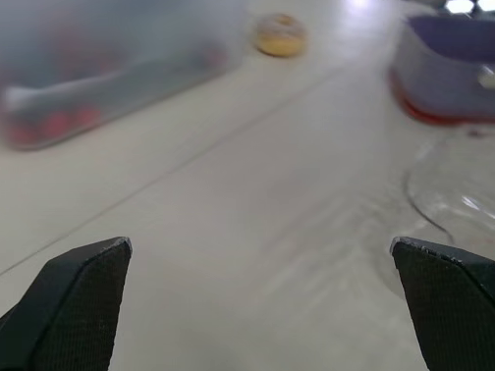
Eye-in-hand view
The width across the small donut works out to 73 millimeters.
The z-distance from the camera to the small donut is 538 millimeters.
